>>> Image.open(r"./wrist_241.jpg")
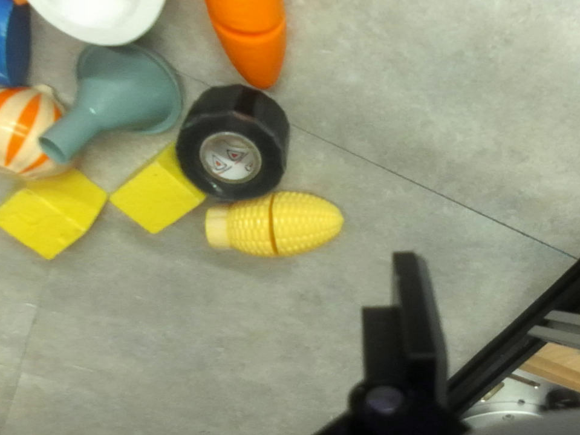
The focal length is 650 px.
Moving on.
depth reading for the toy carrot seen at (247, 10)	292 millimetres.
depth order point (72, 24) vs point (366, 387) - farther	Point (72, 24).
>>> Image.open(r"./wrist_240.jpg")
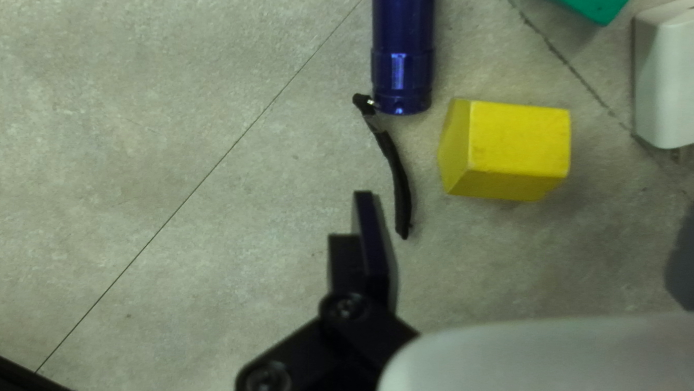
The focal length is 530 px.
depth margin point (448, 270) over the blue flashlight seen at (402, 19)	87 millimetres.
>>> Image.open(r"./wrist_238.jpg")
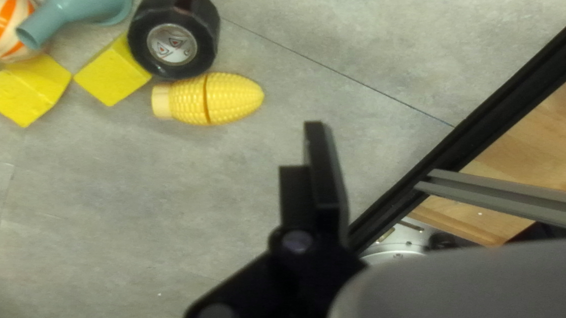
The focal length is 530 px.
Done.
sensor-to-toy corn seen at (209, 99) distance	361 millimetres.
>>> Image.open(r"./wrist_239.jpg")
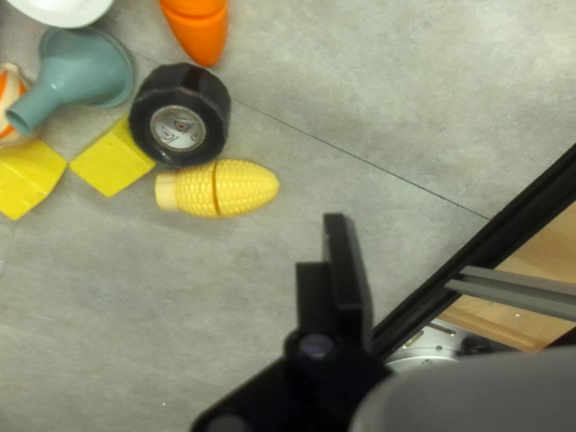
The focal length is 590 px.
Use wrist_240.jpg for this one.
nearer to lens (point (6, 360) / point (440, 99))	Point (440, 99).
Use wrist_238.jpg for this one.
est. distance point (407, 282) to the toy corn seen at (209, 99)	297 millimetres.
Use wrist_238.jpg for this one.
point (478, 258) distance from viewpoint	81 millimetres.
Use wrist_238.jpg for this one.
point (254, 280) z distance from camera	105 millimetres.
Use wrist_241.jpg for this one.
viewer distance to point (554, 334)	388 millimetres.
